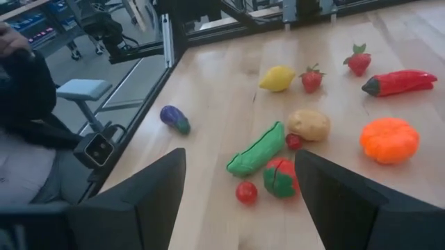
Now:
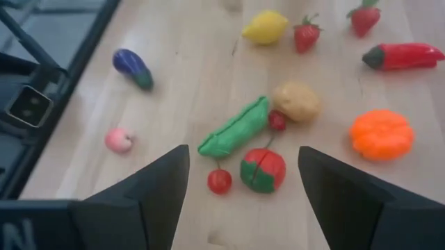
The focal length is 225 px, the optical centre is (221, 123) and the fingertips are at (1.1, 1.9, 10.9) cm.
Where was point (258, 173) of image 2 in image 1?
[277, 175]
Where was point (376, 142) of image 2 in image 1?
[382, 144]
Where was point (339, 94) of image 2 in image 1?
[347, 118]
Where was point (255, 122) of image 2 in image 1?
[274, 143]
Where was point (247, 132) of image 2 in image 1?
[267, 151]
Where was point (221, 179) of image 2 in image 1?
[247, 190]
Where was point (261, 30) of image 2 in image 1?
[273, 80]
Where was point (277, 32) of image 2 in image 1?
[287, 80]
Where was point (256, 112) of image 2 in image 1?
[273, 135]
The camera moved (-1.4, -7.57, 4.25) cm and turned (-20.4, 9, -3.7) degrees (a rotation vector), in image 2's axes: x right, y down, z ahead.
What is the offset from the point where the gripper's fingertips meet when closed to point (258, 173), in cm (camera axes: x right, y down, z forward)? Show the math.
In image 1: (277, 175)
Lens distortion: small
With the camera's turn undone = (277, 175) rotated by (20.4, -9, 3.7) degrees = (239, 96)
Disparity in y = 96 − 173 = -77 px
Pixels from centre = 96 − 123 = -27 px
Depth = (focal length × move down − pixels from centre × move ahead) / disparity = (225 × (-7.57) − (-27) × 4.25) / (-77) = (-1703.25 − (-114.75)) / (-77) = -1588.5 / (-77) = 20.6 cm
Right of the camera = (x − centre x) × depth / focal length = (258 − 221) × 20.6 / 225 = 3.4 cm
Down from the camera = (y − centre y) × depth / focal length = (173 − 123) × 20.6 / 225 = 4.6 cm
From the fingertips = (right, down, depth) − fingertips = (3.4, 4.6, 20.6) − (1.1, 1.9, 10.9) = (2.3, 2.7, 9.7) cm
Between the fingers? no
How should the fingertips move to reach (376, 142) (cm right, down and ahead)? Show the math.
In image 1: (382, 144)
Lens distortion: small
With the camera's turn undone = (382, 144) rotated by (20.4, -9, 3.7) degrees = (337, 73)
Disparity in y = 73 − 142 = -69 px
Pixels from centre = 73 − 123 = -50 px
Depth = (focal length × move down − pixels from centre × move ahead) / disparity = (225 × (-7.57) − (-50) × 4.25) / (-69) = (-1703.25 − (-212.5)) / (-69) = -1490.75 / (-69) = 21.6 cm
Right of the camera = (x − centre x) × depth / focal length = (376 − 221) × 21.6 / 225 = 14.9 cm
Down from the camera = (y − centre y) × depth / focal length = (142 − 123) × 21.6 / 225 = 1.8 cm
From the fingertips = (right, down, depth) − fingertips = (14.9, 1.8, 21.6) − (1.1, 1.9, 10.9) = (13.8, -0.1, 10.7) cm
Between the fingers? no
